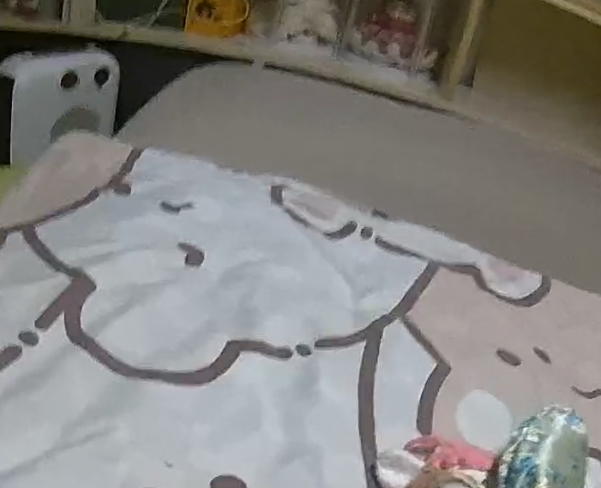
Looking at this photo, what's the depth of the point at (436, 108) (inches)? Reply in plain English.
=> Depth: 43.9 inches.
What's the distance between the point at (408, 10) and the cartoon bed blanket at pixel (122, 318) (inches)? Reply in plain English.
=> I'd say 36.5 inches.
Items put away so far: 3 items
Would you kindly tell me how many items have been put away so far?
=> 3 items
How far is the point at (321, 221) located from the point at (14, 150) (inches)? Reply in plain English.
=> Approximately 25.0 inches.
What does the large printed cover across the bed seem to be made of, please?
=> It seems to be made of soft fabric.
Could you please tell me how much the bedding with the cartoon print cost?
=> I'm sorry, but the photo can't show how much the bedding cost.
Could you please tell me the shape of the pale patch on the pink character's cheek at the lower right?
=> Round, like a circle
